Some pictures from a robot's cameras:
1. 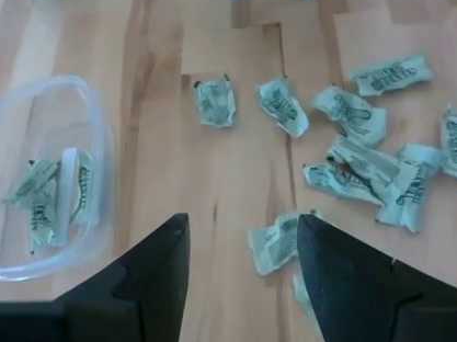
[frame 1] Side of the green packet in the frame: right.
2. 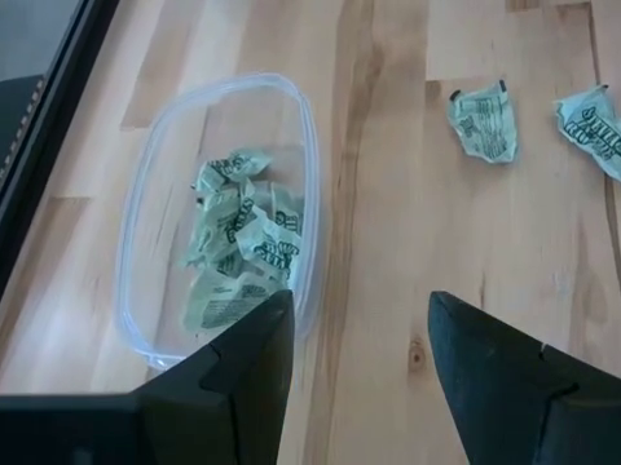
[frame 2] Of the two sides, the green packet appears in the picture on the right.
